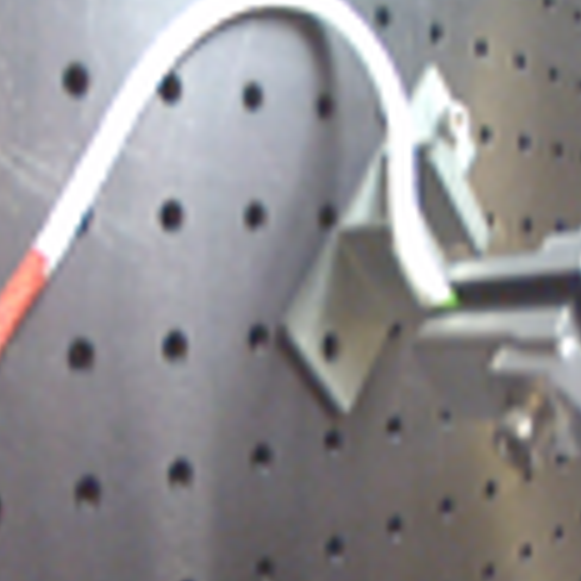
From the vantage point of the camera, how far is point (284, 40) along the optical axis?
179mm

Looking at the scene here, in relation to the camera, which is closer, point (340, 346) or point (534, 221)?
point (340, 346)

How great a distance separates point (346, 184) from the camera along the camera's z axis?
192 mm

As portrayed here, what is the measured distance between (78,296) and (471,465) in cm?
14.4

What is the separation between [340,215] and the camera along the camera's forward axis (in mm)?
191

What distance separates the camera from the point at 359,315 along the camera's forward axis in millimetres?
189

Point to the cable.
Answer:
(171,40)

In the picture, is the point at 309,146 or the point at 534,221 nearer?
the point at 309,146

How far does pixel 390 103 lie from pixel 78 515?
0.115m

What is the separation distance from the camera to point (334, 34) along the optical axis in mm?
189

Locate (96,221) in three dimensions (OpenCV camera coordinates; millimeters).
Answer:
(-45, -12, 149)

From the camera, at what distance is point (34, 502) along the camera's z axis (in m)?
0.139

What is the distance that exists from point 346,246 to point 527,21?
0.122m

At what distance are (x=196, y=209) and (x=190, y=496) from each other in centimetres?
5.5

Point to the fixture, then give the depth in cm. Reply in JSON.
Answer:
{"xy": [371, 259], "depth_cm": 18.2}

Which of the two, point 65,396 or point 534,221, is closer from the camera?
point 65,396

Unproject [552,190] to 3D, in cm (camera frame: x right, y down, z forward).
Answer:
(10.7, -3.2, 25.3)

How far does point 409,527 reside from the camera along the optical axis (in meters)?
0.206

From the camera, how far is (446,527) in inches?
8.53
